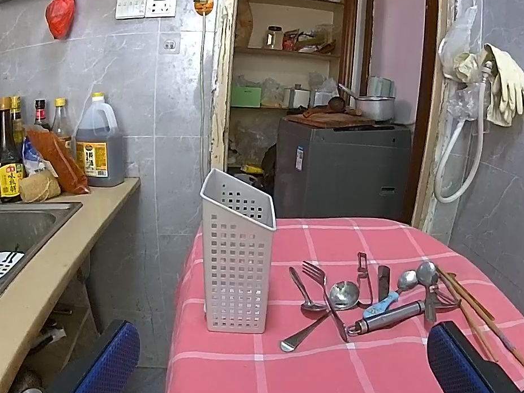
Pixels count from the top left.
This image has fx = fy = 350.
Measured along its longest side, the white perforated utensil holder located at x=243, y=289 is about 19 centimeters.
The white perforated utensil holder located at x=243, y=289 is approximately 7 centimeters in width.
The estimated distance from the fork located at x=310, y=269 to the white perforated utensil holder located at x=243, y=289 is 20 centimeters.
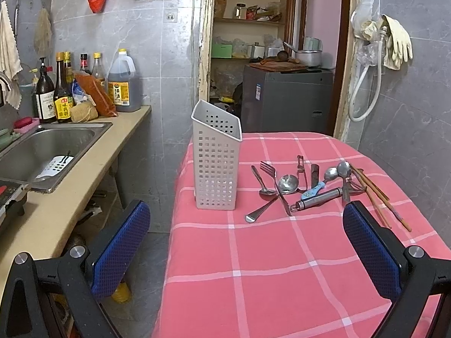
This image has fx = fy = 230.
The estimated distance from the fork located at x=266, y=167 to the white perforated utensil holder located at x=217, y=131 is 24 centimeters.
